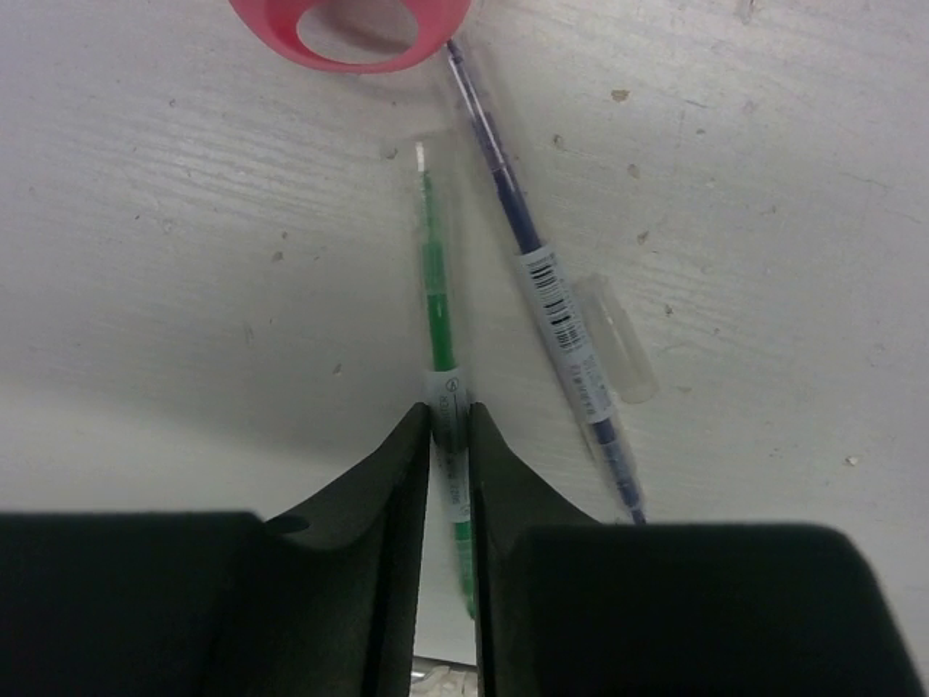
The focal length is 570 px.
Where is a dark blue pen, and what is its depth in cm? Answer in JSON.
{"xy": [549, 294], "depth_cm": 13.5}
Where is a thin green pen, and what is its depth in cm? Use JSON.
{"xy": [446, 378], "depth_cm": 14.6}
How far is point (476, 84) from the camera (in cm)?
11.8
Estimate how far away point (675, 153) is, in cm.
12.4
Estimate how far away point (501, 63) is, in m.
0.116
